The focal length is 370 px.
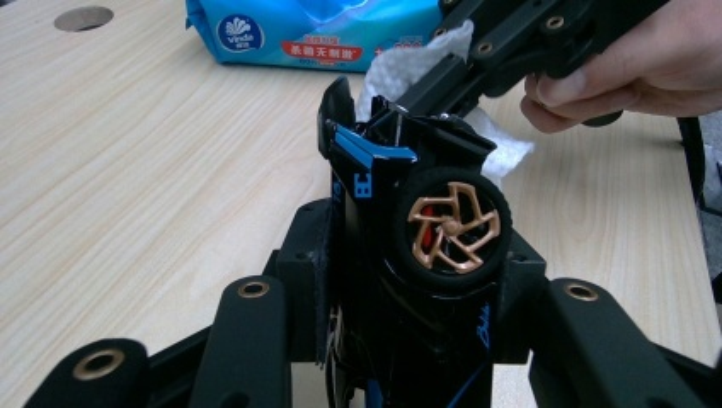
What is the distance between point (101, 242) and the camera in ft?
0.656

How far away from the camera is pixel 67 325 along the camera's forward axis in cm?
17.3

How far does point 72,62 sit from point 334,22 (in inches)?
8.64

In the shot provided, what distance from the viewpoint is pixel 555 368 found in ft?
0.208

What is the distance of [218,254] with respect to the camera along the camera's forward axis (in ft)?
0.651

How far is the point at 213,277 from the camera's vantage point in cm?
19.0

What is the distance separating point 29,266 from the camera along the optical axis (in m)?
0.190

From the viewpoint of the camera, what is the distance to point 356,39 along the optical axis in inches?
10.76

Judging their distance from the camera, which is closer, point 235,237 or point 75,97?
point 235,237

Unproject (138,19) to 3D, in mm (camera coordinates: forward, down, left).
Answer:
(344, -174, 209)

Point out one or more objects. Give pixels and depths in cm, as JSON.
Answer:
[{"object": "black toy car", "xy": [426, 247], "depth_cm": 7.0}]

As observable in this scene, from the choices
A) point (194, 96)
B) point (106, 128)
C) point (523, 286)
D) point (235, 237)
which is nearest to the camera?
point (523, 286)

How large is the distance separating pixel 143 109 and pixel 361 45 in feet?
0.546

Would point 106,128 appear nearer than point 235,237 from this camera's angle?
No

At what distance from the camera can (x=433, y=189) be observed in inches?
2.63

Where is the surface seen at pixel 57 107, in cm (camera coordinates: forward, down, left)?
(26.5, -7.0, 22.0)

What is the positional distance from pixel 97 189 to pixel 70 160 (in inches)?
1.41

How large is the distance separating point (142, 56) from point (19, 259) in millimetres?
190
